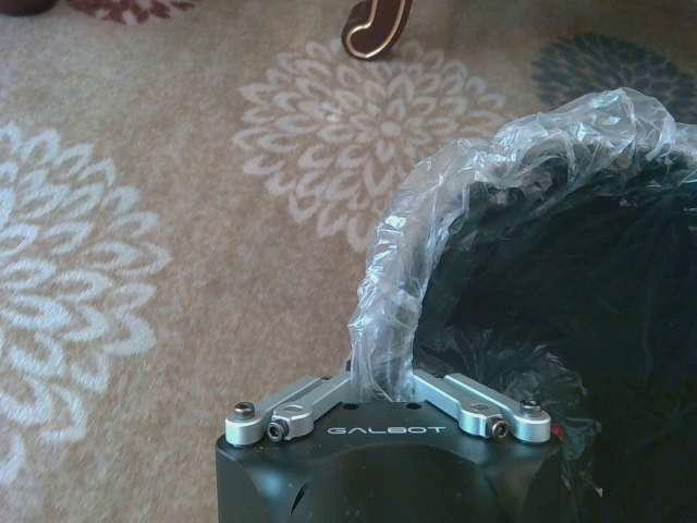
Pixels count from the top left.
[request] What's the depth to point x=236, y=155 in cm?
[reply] 58.8 centimeters
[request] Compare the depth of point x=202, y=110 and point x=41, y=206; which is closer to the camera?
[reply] Point x=41, y=206
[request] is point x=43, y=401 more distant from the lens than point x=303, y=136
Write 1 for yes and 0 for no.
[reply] 0
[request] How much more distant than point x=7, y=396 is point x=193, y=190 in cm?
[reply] 14.0 centimeters
